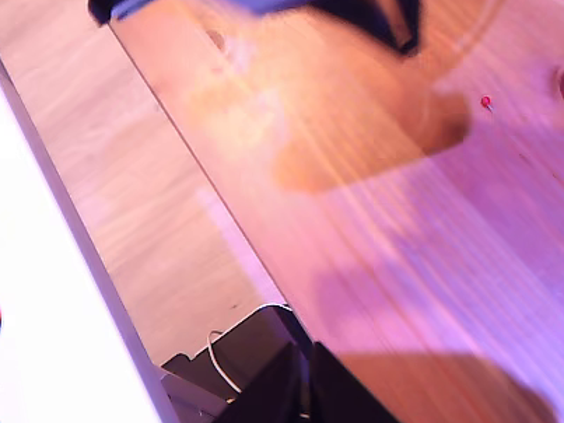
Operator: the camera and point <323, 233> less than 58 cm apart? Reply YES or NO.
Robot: YES
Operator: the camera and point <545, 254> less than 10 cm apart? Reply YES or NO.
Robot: NO
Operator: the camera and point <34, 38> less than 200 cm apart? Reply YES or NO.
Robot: YES
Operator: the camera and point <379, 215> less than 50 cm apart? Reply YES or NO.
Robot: YES
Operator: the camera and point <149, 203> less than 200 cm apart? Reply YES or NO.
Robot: YES
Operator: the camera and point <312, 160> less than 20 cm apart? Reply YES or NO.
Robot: NO
